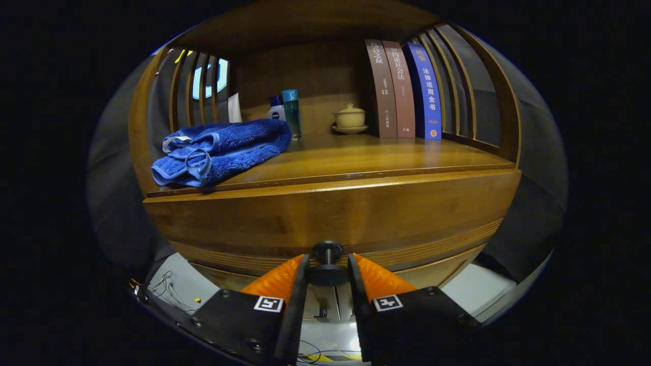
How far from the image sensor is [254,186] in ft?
0.406

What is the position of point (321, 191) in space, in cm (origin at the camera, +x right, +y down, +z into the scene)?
(-0.5, 0.1, 10.9)

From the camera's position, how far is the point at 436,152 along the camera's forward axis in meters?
0.167

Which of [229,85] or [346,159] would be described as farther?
[229,85]

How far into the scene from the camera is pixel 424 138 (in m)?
0.270

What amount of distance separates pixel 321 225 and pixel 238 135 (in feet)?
0.467

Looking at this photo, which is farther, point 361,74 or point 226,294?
point 361,74

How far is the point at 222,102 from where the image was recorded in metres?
0.311

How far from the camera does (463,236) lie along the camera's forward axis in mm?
129

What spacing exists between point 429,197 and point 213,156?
0.632 ft

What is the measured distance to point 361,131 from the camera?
13.91 inches

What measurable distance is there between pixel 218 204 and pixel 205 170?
0.113 feet

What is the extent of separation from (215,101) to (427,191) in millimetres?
472

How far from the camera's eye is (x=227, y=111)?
0.328 meters

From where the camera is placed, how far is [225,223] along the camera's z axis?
0.395 feet

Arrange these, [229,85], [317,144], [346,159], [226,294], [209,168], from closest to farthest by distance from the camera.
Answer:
1. [226,294]
2. [209,168]
3. [346,159]
4. [317,144]
5. [229,85]

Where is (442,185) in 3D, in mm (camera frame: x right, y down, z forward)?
(87, -4, 106)

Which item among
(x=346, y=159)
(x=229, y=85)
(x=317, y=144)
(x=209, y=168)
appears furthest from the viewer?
(x=229, y=85)

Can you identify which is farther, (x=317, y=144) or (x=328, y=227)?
(x=317, y=144)

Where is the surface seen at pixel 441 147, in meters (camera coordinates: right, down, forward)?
(0.166, -0.072, 0.197)

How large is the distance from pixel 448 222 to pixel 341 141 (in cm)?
22.2

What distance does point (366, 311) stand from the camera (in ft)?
0.187

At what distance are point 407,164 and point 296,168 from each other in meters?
0.098
